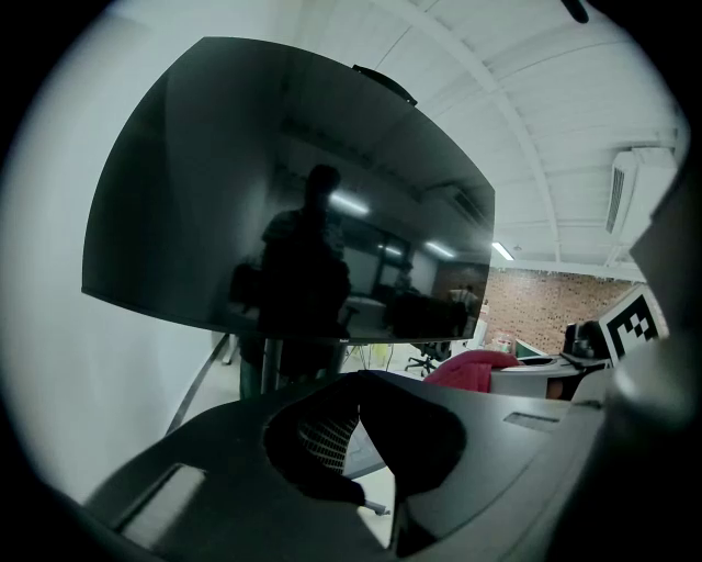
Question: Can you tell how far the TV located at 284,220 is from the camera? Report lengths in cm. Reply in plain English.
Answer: Measured from the camera, the TV located at 284,220 is 27.6 cm away.

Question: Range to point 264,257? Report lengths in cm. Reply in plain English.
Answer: The distance between the lens and point 264,257 is 27.0 cm.

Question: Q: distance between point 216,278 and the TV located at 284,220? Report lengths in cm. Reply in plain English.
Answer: Straight-line distance, point 216,278 to the TV located at 284,220: 15.7 cm.

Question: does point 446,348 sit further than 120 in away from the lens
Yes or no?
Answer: no

